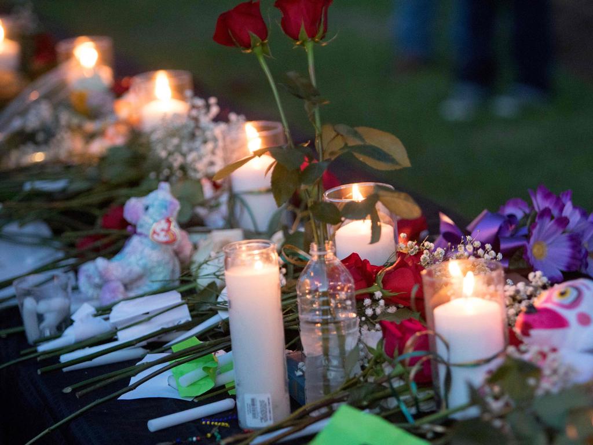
<question>Give me the depth of the white flower cluster at <191, 142>. A rough figure will do. Answer in a sentence.</question>
<answer>The z-distance from the camera to the white flower cluster at <191, 142> is 1956 millimetres.</answer>
<question>how far apart the plastic water bottle at <327, 322> and the white flower cluster at <191, 142>
A rough figure will do. Answer in a sentence.</question>
<answer>Between the plastic water bottle at <327, 322> and the white flower cluster at <191, 142>, the distance is 819 millimetres.</answer>
<question>Depth of the pink stuffed toy at <141, 251> from the viewer? A rough figure will do. Answer in a sentence.</question>
<answer>Relative to the camera, the pink stuffed toy at <141, 251> sits at a depth of 1579 millimetres.</answer>
<question>Depth to the glass candle holder at <257, 332>, please. A rough figure will do. Answer in a sentence.</question>
<answer>Relative to the camera, the glass candle holder at <257, 332> sits at a depth of 1198 millimetres.</answer>
<question>In this image, which is closer: point <117, 278> or point <265, 279>? Answer in a sentence.</question>
<answer>Comparing point <117, 278> and point <265, 279>, the smaller distance from the camera belongs to point <265, 279>.</answer>
<question>the depth at point <380, 144>? A rough figure will do. Answer in a sentence.</question>
<answer>Measured from the camera, point <380, 144> is 1191 millimetres away.</answer>
<question>How far would I have to move to get from the glass candle holder at <257, 332> to the pink stuffed toy at <141, 251> in a straight line? A rough figure will do. Answer in a sentence.</question>
<answer>The glass candle holder at <257, 332> and the pink stuffed toy at <141, 251> sit about 425 millimetres from each other.</answer>
<question>From the camera, how far is the plastic water bottle? A rough figure will do. Answer in a sentence.</question>
<answer>The distance between the camera and the plastic water bottle comes out to 1202 millimetres.</answer>
